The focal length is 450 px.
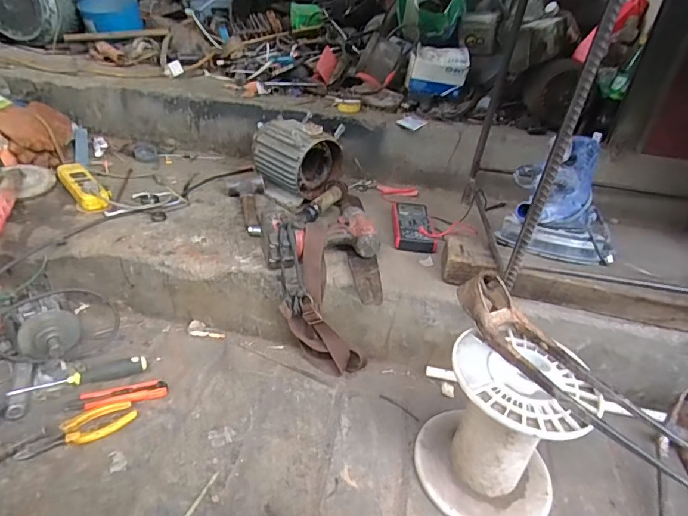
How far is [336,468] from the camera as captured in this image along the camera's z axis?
0.737 meters

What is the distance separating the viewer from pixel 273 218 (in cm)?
89.6

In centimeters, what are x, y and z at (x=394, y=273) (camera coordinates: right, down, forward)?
(10.0, 3.1, 89.9)

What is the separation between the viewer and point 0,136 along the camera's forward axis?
43.87 inches

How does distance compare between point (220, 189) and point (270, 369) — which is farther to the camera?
point (220, 189)

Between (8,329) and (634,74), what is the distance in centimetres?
164.1

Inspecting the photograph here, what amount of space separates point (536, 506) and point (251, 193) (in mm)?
873

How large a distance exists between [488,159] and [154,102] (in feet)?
3.262

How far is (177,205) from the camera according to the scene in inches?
42.44

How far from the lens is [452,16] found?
4.709 ft

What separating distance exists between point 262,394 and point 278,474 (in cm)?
16.5

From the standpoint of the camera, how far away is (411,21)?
1.460 m

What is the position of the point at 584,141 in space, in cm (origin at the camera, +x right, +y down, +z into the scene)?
(50.6, -24.5, 95.7)

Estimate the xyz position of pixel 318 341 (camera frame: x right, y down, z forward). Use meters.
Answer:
(-0.053, 0.171, 0.927)

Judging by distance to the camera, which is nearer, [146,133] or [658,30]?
[658,30]

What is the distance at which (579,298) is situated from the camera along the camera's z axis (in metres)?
0.854

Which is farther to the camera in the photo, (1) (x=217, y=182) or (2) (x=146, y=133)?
(2) (x=146, y=133)

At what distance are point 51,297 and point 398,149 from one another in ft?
3.082

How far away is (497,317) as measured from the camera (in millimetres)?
694

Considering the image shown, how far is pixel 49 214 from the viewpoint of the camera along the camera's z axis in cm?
100.8

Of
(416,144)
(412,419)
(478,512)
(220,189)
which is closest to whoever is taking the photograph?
(478,512)

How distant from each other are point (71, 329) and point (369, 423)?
0.588m

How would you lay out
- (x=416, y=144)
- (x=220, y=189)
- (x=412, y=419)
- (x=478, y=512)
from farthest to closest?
(x=416, y=144), (x=220, y=189), (x=412, y=419), (x=478, y=512)
